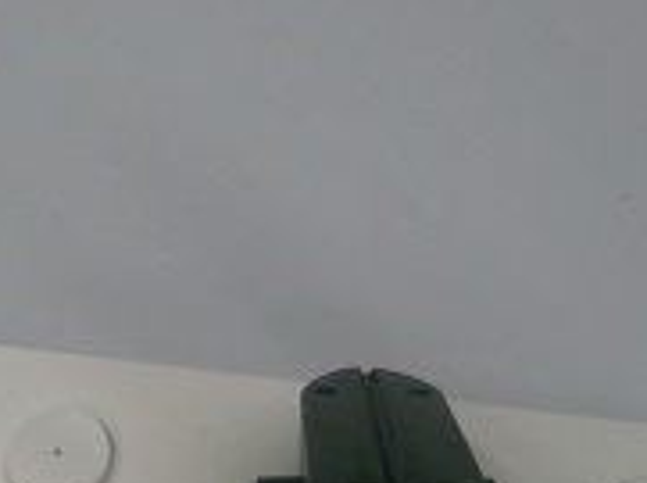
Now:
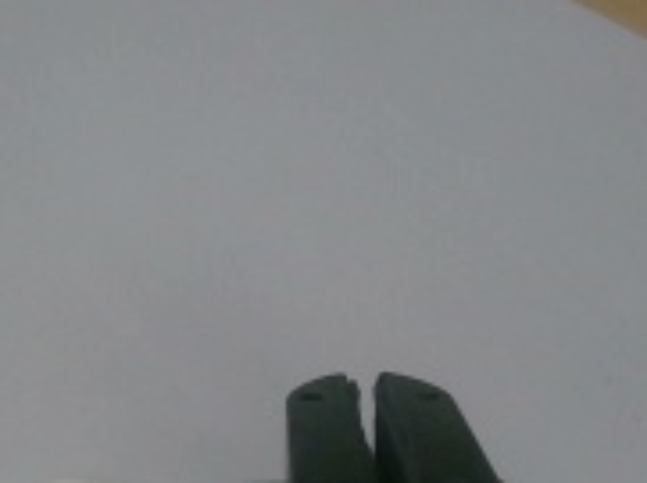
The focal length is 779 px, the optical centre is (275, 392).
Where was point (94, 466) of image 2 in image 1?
out of view
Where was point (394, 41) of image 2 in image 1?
out of view
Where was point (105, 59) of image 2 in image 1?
out of view
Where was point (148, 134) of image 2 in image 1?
out of view
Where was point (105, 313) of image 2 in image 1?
out of view
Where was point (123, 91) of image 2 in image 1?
out of view
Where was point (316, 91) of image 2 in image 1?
out of view
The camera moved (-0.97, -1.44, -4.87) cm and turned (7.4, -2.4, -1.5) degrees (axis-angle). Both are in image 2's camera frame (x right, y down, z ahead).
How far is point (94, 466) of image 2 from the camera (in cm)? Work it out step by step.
In image 1: out of view, so can't triangulate
Depth by eye ≈ 20.1 cm
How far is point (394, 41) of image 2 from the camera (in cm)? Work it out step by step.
In image 1: out of view, so can't triangulate
Depth by eye ≈ 30.5 cm
